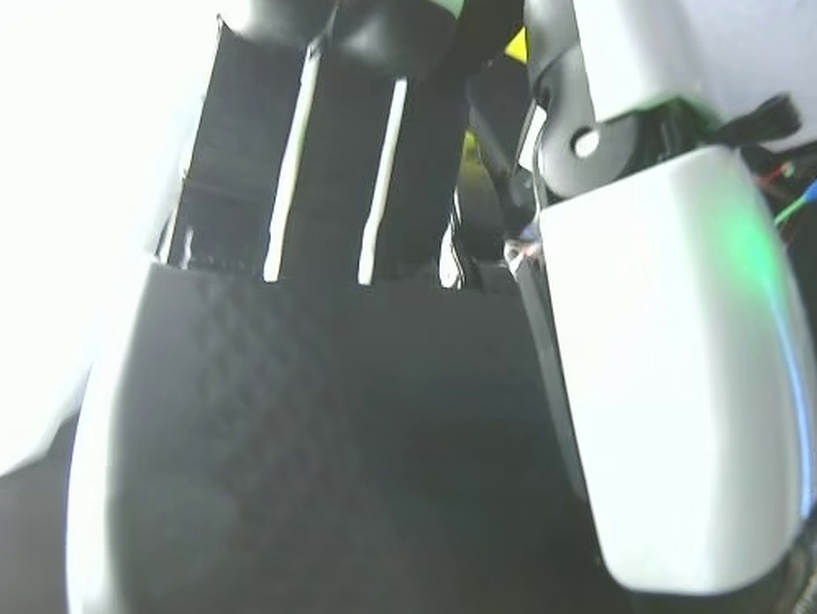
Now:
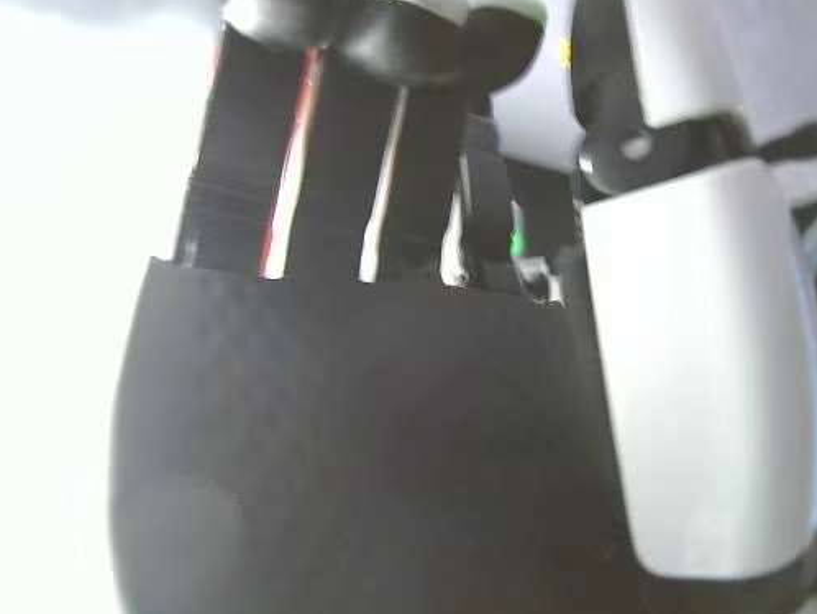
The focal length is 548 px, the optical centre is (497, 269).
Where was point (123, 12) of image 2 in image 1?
out of view
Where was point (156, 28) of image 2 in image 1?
out of view
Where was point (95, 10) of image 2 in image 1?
out of view
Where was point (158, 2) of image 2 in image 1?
out of view
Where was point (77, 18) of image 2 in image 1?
out of view
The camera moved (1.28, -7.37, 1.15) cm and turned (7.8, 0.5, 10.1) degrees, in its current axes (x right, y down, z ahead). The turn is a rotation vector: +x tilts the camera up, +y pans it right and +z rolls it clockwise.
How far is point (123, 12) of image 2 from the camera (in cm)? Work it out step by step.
Same point in image 1: out of view, so can't triangulate
Depth by eye: about 41.6 cm
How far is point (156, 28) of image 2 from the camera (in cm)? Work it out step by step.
Same point in image 1: out of view, so can't triangulate
Depth by eye: about 44.5 cm
